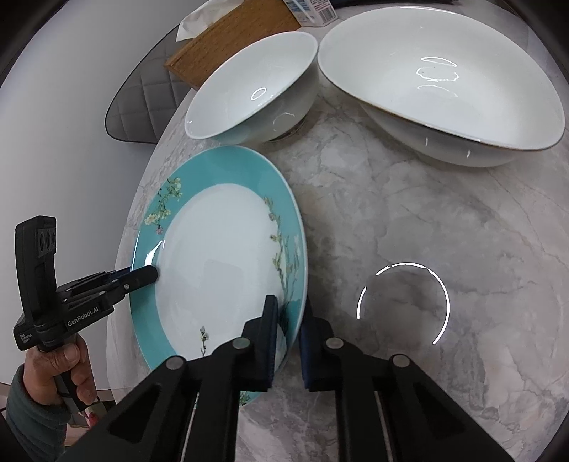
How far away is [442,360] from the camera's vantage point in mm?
80

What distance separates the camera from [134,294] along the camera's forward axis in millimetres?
185

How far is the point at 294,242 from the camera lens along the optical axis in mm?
115

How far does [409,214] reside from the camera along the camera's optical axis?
0.105 m

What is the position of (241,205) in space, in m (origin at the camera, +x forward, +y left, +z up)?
(0.162, 0.033, 0.031)

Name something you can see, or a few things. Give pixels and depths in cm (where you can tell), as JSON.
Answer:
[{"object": "teal-rimmed plate", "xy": [221, 248], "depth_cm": 16.4}, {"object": "large white bowl", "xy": [437, 78]}, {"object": "small white bowl", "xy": [248, 89], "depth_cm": 15.7}]

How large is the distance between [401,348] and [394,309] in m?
0.022

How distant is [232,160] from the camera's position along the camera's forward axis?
0.511 ft

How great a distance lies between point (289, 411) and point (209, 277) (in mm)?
116

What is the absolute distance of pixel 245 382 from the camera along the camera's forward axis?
0.210 ft

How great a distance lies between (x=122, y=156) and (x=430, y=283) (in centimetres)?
87.5

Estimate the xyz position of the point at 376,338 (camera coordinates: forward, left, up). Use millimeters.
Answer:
(101, -48, -49)

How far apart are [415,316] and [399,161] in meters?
0.090

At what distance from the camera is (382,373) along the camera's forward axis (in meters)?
0.063

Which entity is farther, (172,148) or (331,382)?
(172,148)

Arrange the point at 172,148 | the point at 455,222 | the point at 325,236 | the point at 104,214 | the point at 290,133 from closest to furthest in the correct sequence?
the point at 455,222 → the point at 325,236 → the point at 290,133 → the point at 172,148 → the point at 104,214

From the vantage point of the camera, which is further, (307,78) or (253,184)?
(253,184)

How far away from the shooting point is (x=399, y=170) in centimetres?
11.2
